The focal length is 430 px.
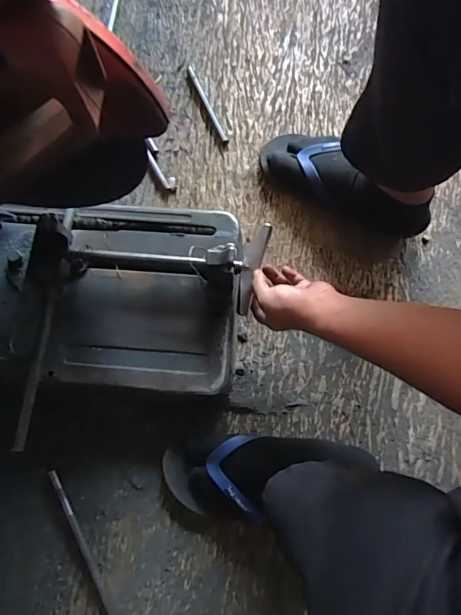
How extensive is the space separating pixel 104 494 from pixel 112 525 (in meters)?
0.041

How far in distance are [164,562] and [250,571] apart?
112 millimetres

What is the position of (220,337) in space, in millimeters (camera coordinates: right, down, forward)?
(-12, 39, 557)

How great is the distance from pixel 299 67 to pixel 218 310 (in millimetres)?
468

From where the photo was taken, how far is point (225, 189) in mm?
688

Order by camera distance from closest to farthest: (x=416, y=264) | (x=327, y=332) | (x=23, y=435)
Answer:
(x=327, y=332)
(x=23, y=435)
(x=416, y=264)

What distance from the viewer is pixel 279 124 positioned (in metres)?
0.713

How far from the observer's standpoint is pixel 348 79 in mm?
735

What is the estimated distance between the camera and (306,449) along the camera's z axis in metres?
0.531

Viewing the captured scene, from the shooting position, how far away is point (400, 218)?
654mm

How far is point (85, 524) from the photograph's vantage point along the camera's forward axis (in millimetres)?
571

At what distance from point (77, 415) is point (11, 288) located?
19.1cm

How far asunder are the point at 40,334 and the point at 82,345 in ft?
0.186

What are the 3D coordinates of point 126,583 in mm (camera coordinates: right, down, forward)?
(-133, 353, 552)

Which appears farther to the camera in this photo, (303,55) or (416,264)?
(303,55)

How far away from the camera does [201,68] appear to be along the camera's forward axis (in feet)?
2.426

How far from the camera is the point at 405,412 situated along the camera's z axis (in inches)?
23.65

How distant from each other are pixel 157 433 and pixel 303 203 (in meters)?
0.404

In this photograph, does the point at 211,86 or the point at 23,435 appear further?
the point at 211,86

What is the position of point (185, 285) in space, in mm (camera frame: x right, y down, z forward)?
(-60, -29, 577)

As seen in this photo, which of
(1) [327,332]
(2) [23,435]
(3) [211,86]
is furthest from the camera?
(3) [211,86]

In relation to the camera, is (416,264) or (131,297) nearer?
(131,297)

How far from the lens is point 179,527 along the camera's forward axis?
0.568 meters
